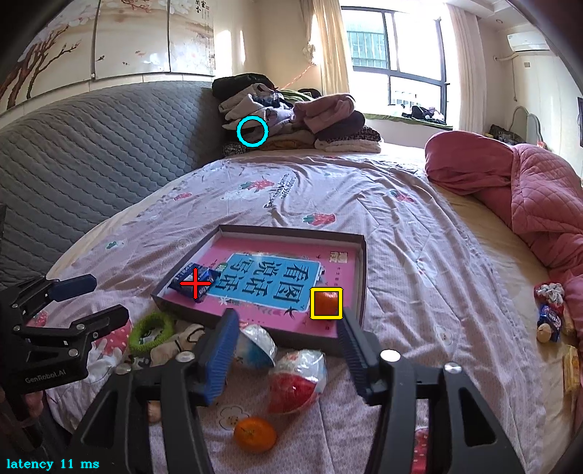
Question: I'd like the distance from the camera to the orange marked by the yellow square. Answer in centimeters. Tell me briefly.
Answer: Around 26.3 centimetres.

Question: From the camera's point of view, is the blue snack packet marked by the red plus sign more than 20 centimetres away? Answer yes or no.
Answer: Yes

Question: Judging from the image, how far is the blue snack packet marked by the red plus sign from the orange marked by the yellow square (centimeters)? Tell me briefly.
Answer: Looks like 19.5 centimetres.

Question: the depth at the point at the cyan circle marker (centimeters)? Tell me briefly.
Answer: 124.7 centimetres from the camera.

